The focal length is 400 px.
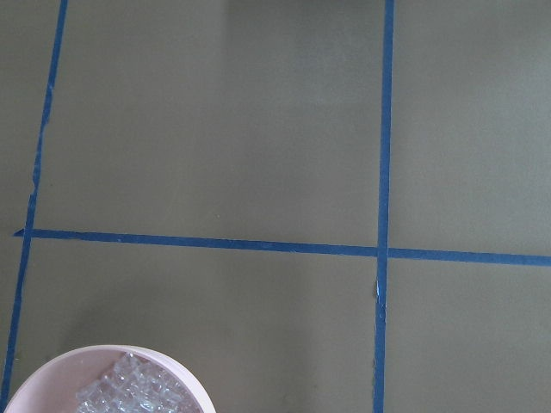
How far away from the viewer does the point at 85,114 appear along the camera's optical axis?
0.479m

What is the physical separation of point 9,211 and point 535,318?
0.588m

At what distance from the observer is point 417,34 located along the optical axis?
44.5cm

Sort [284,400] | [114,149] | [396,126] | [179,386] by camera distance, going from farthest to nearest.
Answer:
[114,149] > [396,126] > [284,400] > [179,386]

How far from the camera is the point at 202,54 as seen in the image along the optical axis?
472 mm

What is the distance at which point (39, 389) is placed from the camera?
354 mm

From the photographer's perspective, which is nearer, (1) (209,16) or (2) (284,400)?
(2) (284,400)

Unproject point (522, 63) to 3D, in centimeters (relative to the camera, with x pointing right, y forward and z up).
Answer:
(26.4, 42.7, 15.3)

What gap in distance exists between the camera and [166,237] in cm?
44.6

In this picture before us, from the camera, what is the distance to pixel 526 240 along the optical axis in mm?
401

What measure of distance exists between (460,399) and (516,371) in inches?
2.43

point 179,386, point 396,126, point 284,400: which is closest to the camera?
point 179,386

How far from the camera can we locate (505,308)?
395mm

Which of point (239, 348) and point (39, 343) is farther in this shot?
point (39, 343)

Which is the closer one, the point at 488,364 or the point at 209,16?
the point at 488,364

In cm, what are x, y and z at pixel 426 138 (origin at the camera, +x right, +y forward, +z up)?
(16.1, 42.7, 7.1)

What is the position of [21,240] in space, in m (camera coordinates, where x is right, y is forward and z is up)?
(-0.299, 0.466, -0.041)

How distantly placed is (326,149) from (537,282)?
0.251 metres

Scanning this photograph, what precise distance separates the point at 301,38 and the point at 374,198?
204 mm

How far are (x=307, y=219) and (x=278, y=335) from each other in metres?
0.125

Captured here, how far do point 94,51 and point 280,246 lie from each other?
333 mm

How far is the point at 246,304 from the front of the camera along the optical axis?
425mm

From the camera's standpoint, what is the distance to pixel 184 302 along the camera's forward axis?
17.03 inches
